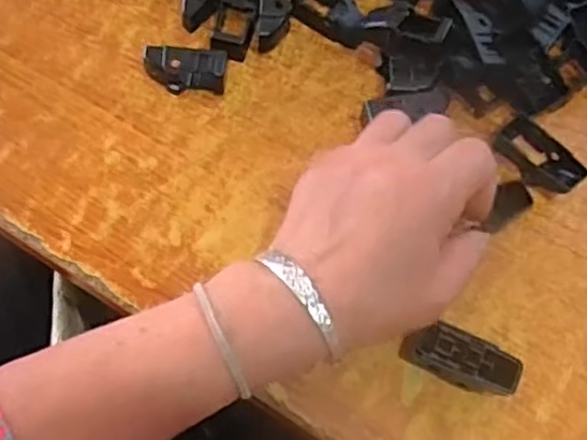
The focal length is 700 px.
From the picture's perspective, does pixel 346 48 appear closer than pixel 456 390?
No

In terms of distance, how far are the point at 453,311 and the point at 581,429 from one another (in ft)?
0.265

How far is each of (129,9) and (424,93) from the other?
0.194 meters

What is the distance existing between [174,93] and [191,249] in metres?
0.099

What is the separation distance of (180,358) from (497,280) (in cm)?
18.4

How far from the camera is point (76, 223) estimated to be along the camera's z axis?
0.378m

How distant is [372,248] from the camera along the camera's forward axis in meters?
0.312

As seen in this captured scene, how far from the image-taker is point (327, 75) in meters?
0.430

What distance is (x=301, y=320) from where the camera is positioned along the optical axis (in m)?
0.304

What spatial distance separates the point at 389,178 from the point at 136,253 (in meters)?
0.143

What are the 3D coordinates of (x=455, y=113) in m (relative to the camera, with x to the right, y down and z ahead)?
(0.094, -0.063, 0.419)

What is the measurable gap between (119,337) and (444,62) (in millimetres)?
246

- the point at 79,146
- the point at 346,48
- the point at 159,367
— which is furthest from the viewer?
the point at 346,48

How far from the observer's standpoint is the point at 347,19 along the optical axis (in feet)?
1.394

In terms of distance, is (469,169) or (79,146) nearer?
(469,169)

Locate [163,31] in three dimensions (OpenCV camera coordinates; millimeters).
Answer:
(-82, -119, 436)

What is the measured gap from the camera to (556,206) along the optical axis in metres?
0.405

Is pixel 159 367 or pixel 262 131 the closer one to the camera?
pixel 159 367

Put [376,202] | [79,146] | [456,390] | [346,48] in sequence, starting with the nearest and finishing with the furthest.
1. [376,202]
2. [456,390]
3. [79,146]
4. [346,48]

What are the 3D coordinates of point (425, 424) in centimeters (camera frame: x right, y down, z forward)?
(6.4, 10.0, 35.1)

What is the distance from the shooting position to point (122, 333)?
0.297 metres

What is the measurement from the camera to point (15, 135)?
0.397 metres

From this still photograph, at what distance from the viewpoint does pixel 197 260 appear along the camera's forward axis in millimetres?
377
